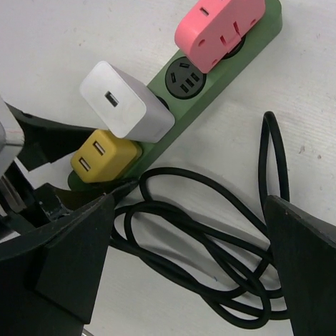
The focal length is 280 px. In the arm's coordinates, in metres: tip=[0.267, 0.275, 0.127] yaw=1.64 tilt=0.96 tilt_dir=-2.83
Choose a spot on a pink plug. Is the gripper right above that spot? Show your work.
Pink plug: at (218, 24)
Where the gripper would land: (227, 193)
Gap right in the image ≈ 0.010 m (measured in the arm's xy plane; from this camera angle, the point appears left of the landing spot)
Gap up in the image ≈ 0.111 m
Image right, in the arm's axes = (cos(yaw), sin(yaw)) = (cos(1.64), sin(1.64)) = (-0.069, 0.998)
Image up, in the arm's axes = (-sin(yaw), cos(yaw)) = (-0.998, -0.069)
Move = gap right × image right + gap up × image up = 0.010 × (-0.069, 0.998) + 0.111 × (-0.998, -0.069) = (-0.111, 0.002) m
Goal = tip + move = (0.267, 0.275) + (-0.111, 0.002) = (0.156, 0.277) m
Length of the move = √((-0.111)² + 0.002²) = 0.111 m
Lined up (within 0.02 m)? 0.111 ≥ 0.02, so no
